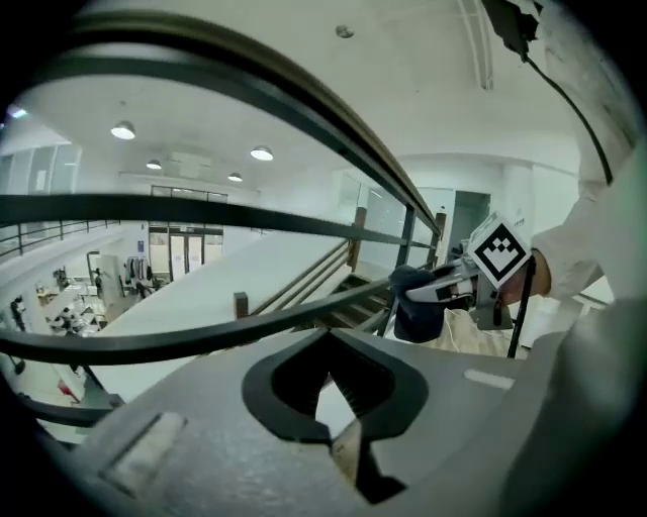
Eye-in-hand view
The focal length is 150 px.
Operator: So how far away from us is the spot at (319, 193) in this picture (m)?
Robot: 3.8m
Operator: Depth estimate for the spot at (331, 209), please. (in m)
Robot: 3.5m
Operator: Camera-wise, the spot at (200, 255) or the spot at (304, 121), which is closer?
Robot: the spot at (304, 121)
Operator: How far does the spot at (336, 325) lie from the point of view of this shot (m)?
Robot: 2.1m
Operator: Please report the distance between the lens and the spot at (264, 279). (in m)
Robot: 1.8m
Operator: How far is the spot at (358, 119) from me, looking through this camera (m)?
Robot: 0.2m
Operator: What is the direct line distance between the spot at (358, 119) and the spot at (264, 279) (m)?
Robot: 1.8m
